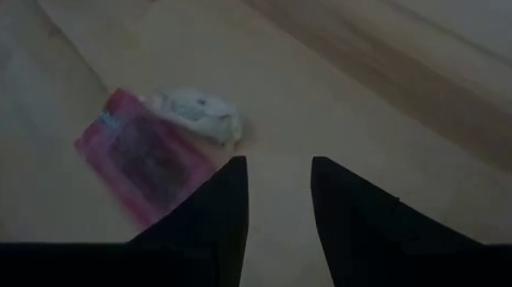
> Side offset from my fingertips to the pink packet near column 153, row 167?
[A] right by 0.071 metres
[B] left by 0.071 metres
B
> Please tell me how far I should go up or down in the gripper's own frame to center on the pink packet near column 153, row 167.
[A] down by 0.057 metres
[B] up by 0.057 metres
A
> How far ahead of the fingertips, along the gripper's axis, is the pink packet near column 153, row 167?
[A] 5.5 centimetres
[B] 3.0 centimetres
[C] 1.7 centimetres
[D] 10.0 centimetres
D
